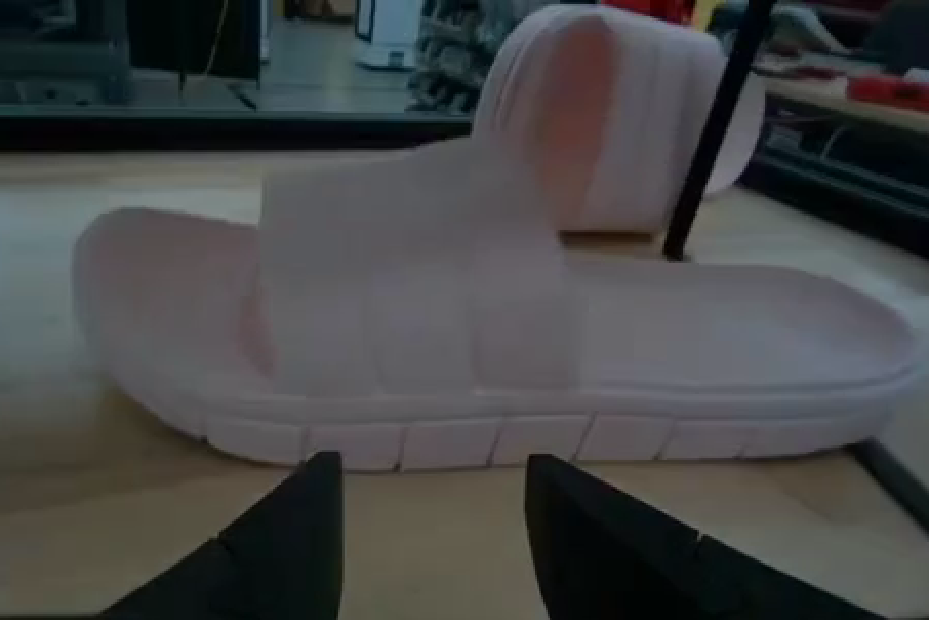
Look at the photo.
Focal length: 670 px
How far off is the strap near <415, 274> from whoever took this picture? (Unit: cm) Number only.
16

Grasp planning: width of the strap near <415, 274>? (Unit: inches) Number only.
3

